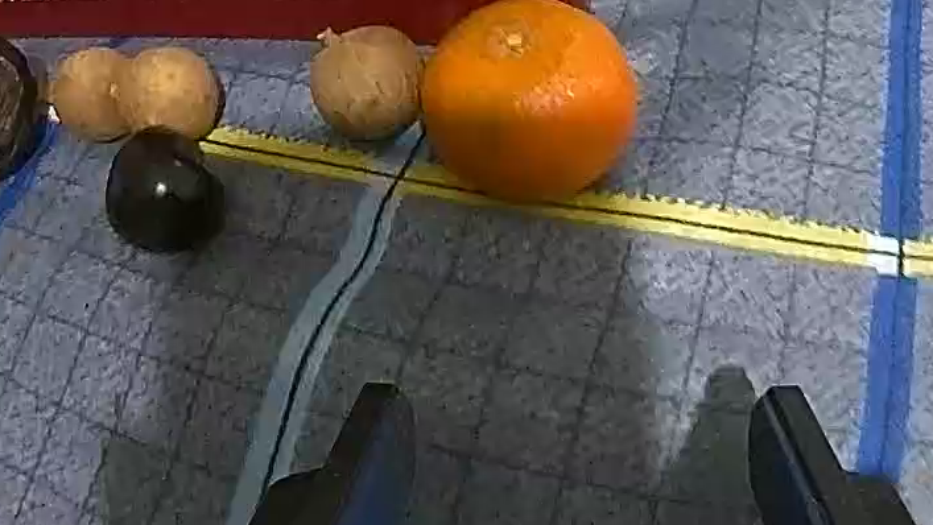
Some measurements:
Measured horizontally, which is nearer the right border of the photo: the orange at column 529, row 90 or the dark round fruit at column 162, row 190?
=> the orange
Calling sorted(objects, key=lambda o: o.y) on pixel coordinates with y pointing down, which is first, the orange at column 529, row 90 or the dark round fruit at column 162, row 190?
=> the orange
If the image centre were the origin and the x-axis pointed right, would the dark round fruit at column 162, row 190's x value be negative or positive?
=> negative
